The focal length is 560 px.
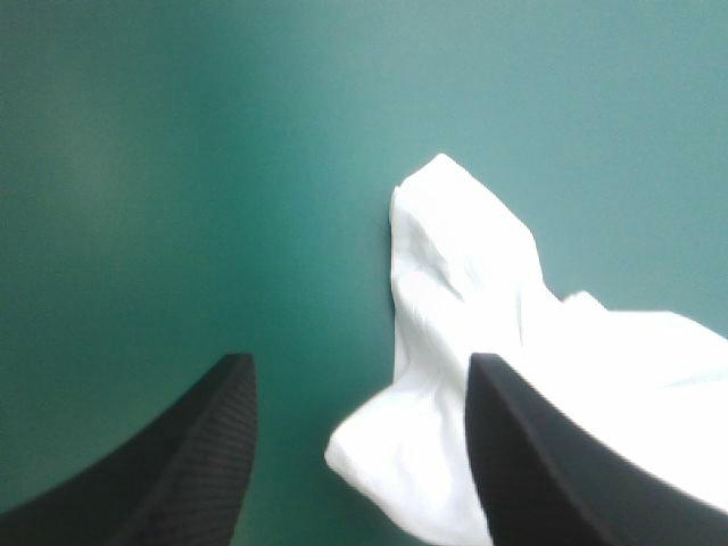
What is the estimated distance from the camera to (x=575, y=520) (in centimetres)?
6.5

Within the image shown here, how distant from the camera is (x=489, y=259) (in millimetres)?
251

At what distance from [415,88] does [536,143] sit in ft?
0.214

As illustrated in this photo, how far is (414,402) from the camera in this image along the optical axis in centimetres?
25.4

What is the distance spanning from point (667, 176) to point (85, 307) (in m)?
0.282

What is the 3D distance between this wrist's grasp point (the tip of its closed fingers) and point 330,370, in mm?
143

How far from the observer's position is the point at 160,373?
0.857ft

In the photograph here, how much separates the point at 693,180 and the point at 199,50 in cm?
25.0

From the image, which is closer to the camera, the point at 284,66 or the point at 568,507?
the point at 568,507

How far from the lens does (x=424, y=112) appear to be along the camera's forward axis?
0.279 metres

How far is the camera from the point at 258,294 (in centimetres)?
26.6

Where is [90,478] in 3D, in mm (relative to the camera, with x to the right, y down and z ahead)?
(-34, 30, 73)

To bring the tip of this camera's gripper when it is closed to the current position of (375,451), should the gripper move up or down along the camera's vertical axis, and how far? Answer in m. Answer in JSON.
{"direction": "down", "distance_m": 0.059}

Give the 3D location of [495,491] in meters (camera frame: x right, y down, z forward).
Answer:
(0.024, 0.043, 0.099)

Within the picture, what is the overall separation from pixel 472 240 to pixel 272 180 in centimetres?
10.1

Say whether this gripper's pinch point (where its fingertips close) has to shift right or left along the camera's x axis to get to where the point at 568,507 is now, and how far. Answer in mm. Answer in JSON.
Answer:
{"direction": "right", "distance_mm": 23}

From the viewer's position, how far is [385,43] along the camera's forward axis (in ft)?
0.936

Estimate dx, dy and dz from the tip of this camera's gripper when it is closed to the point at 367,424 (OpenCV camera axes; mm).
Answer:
(2, 49, 132)

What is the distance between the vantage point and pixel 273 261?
0.882ft

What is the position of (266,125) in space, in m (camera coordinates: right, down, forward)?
(-0.046, -0.060, 0.280)

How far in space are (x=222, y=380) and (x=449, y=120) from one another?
0.686 feet

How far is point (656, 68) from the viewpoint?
280mm

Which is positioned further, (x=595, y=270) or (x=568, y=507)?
(x=595, y=270)
